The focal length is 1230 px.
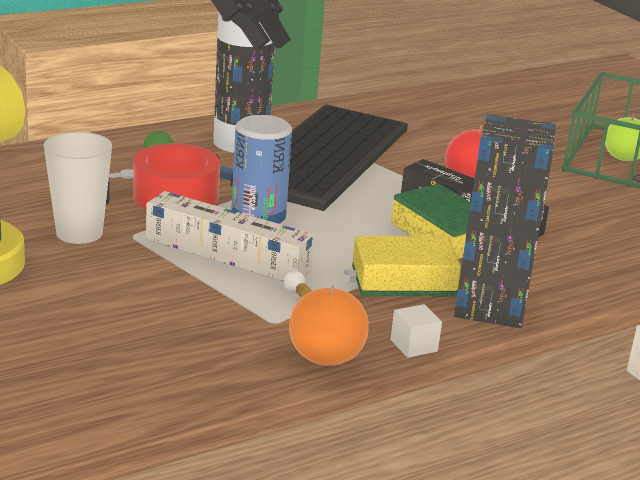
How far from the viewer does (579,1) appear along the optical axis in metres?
5.471

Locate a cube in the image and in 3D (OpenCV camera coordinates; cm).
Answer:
[416,330], at (9.6, 9.0, 122.1)

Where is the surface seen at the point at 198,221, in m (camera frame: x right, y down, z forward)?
(-0.135, -0.021, 1.364)

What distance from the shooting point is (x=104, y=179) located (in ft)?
4.483

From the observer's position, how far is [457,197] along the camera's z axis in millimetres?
1482

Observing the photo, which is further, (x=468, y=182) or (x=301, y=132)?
(x=301, y=132)

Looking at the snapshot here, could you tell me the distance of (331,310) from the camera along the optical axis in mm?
1172

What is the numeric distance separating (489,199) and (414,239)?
6.12 inches

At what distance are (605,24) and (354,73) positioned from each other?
1367mm

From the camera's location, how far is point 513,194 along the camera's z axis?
123.2 cm

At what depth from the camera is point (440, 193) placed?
4.882ft

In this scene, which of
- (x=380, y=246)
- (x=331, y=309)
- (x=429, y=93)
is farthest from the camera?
(x=429, y=93)

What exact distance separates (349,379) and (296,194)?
0.380 m

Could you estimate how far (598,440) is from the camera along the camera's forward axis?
8.401 feet

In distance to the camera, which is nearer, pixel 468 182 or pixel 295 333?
pixel 295 333

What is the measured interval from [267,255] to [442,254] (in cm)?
19.2

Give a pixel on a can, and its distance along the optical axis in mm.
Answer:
(261,167), 1411 mm

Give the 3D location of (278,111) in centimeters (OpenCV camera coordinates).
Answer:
(-6.1, -18.8, 178.9)

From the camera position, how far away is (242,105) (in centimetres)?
161.4
